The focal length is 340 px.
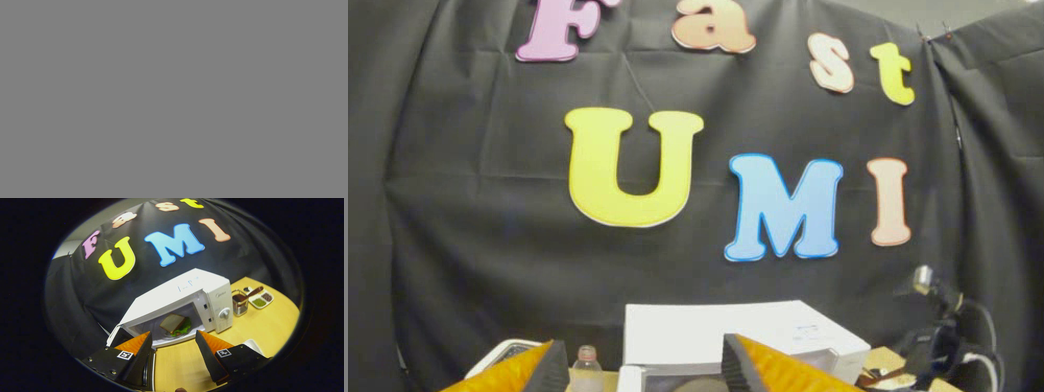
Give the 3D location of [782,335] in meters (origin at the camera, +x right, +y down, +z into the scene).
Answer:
(0.167, 0.287, 0.550)

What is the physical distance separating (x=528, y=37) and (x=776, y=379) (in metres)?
1.009

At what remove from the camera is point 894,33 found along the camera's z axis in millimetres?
1074

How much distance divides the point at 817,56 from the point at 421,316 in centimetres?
146.5

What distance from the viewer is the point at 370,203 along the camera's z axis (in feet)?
1.657

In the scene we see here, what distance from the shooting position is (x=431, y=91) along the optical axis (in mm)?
640

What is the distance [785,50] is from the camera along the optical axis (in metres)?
0.919

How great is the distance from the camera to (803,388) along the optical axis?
0.097 m

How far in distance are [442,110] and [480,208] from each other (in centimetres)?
32.5

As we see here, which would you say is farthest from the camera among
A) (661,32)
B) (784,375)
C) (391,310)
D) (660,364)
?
(661,32)

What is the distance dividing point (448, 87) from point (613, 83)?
1.503 ft

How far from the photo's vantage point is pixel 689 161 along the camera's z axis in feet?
2.725

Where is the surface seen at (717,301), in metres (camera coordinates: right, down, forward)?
(0.060, 0.305, 0.818)

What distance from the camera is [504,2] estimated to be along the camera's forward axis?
0.743 metres

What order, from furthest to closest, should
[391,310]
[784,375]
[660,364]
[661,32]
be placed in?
[661,32]
[391,310]
[660,364]
[784,375]

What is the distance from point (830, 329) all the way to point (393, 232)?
1039 mm

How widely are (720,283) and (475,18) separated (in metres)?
1.130

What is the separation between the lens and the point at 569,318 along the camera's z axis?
0.709 meters

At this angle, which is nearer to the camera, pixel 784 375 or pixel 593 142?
pixel 784 375

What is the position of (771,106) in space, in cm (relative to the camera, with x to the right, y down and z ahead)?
(22.1, -28.3, 89.6)

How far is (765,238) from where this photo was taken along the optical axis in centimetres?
86.7

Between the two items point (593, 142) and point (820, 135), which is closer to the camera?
point (593, 142)

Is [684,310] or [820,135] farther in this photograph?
[820,135]
